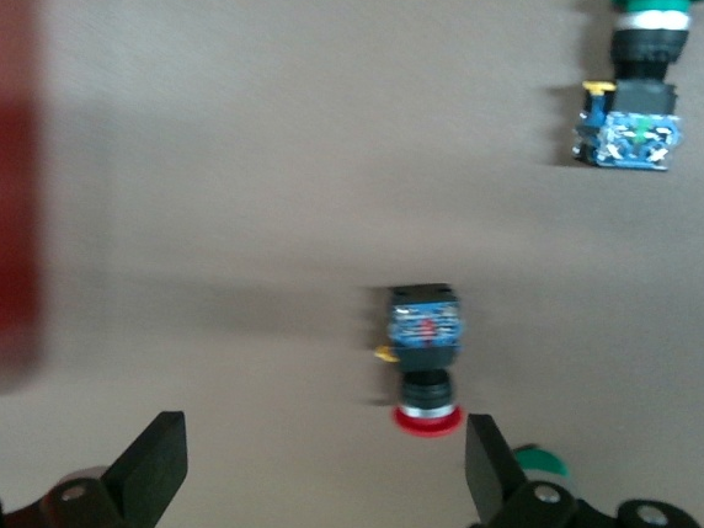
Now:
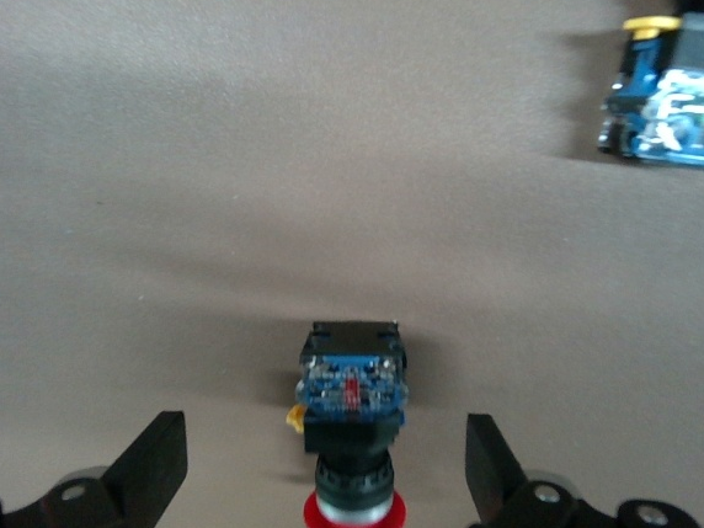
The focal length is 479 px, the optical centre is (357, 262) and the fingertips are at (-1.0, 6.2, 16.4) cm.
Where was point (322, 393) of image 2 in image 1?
[406, 330]
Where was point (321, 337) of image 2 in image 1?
[401, 295]
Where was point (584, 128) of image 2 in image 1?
[562, 145]
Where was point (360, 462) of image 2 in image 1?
[432, 375]
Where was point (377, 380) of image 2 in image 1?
[442, 318]
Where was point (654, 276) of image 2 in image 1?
[616, 239]
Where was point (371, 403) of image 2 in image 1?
[440, 333]
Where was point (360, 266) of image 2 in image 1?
[419, 245]
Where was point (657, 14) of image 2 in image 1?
[602, 79]
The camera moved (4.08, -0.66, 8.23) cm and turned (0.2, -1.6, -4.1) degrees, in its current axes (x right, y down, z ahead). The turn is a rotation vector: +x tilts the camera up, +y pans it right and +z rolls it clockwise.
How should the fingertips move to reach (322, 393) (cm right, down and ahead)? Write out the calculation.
Match in image 1: (406, 330)
Lens distortion: small
With the camera's turn undone = (406, 330) rotated by (-0.2, 1.6, 4.1) degrees = (415, 336)
Parallax in x = 415 − 322 = 93 px
Pixels from centre = 415 − 357 = 58 px
Depth = (focal length × move right − pixels from centre × move ahead) / parallax = (479 × 4.08 − 58 × 8.23) / 93 = (1954.32 − 477.34) / 93 = 1476.98 / 93 = 15.9 cm
Right of the camera = (x − centre x) × depth / focal length = (322 − 357) × 15.9 / 479 = -1.2 cm
Down from the camera = (y − centre y) × depth / focal length = (393 − 262) × 15.9 / 479 = 4.3 cm
Offset = (right, down, depth) − fingertips = (-1.2, 4.3, 15.9) − (-1.0, 6.2, 16.4) = (-0.2, -1.9, -0.5) cm
Between the fingers? no
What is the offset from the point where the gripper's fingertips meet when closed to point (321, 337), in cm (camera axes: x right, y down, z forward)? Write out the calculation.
Match in image 1: (401, 295)
Lens distortion: small
With the camera's turn undone = (401, 295) rotated by (-0.2, 1.6, 4.1) degrees = (412, 300)
Parallax in x = 412 − 321 = 91 px
Pixels from centre = 412 − 357 = 55 px
Depth = (focal length × move right − pixels from centre × move ahead) / parallax = (479 × 4.08 − 55 × 8.23) / 91 = (1954.32 − 452.65) / 91 = 1501.67 / 91 = 16.5 cm
Right of the camera = (x − centre x) × depth / focal length = (321 − 357) × 16.5 / 479 = -1.2 cm
Down from the camera = (y − centre y) × depth / focal length = (337 − 262) × 16.5 / 479 = 2.6 cm
Offset = (right, down, depth) − fingertips = (-1.2, 2.6, 16.5) − (-1.0, 6.2, 16.4) = (-0.2, -3.6, 0.1) cm
Between the fingers? no
